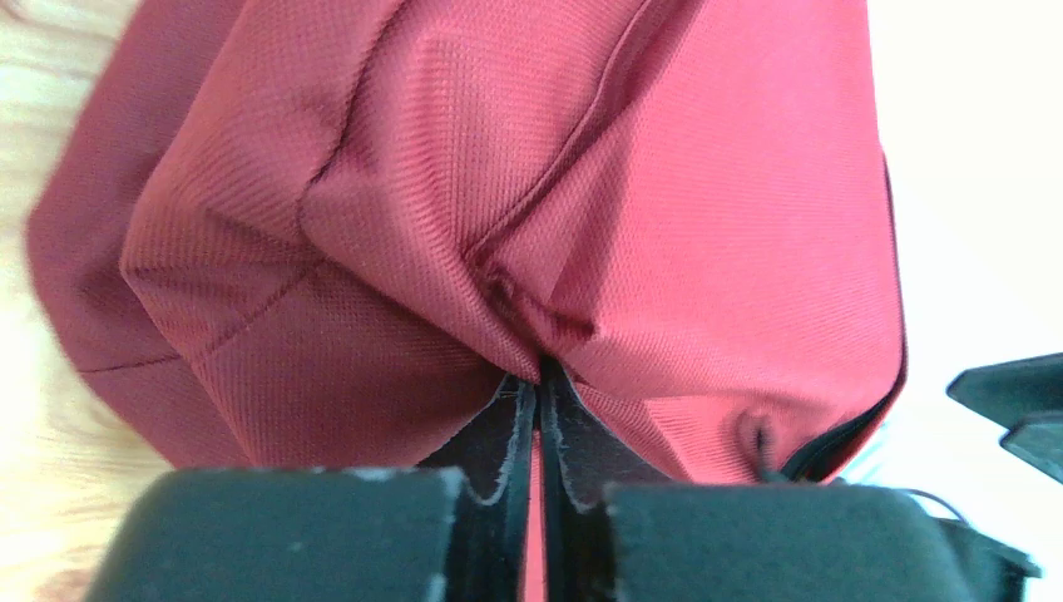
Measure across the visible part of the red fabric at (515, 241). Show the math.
Actual span ≈ 25.5 cm
Edges: (29, 241), (891, 241)
Span in the image = 891 − 29 = 862 px
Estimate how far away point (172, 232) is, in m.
0.103
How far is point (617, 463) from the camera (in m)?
0.080
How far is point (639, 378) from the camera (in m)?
0.133
